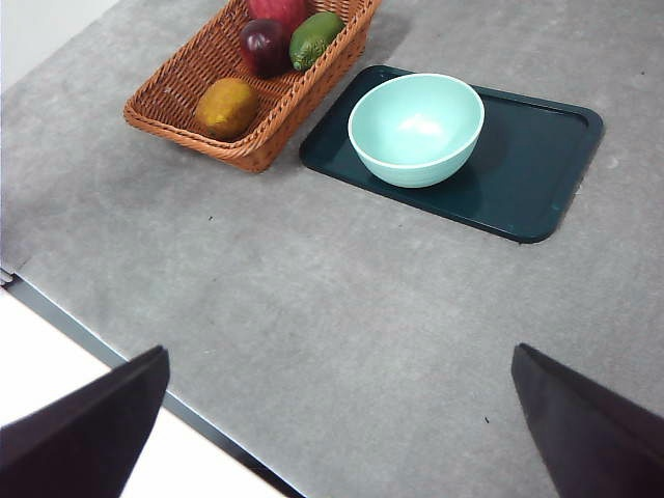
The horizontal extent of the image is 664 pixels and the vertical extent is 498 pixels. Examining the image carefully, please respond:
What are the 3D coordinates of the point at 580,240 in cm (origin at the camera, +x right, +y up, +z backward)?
(19.7, 0.6, -38.5)

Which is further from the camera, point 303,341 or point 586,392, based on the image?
point 303,341

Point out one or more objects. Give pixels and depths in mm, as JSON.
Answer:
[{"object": "dark plate", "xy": [540, 176], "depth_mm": 422}, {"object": "green fruit", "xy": [316, 37], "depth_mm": 517}, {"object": "orange-brown fruit", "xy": [226, 108], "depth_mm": 491}, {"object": "dark red fruit", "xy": [263, 46], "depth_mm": 530}, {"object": "wicker basket", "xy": [176, 88], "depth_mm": 547}, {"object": "empty mint-green bowl", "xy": [415, 128], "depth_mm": 471}]

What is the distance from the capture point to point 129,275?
0.461 m

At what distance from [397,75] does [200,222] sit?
27.6cm

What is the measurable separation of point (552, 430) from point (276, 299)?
1.069 feet

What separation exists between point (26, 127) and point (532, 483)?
721 mm

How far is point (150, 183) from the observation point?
0.528 meters

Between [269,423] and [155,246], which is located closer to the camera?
[269,423]

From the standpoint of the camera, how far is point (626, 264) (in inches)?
14.43

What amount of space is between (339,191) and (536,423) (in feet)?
1.227

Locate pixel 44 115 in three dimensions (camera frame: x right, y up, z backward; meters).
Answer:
(-0.407, 0.182, -0.646)

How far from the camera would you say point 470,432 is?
1.064 ft

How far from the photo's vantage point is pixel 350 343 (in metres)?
0.376

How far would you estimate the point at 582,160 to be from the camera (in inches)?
16.49

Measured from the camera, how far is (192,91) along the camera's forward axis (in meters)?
0.562

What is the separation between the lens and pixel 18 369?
1.404 ft

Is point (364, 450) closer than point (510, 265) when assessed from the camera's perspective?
Yes
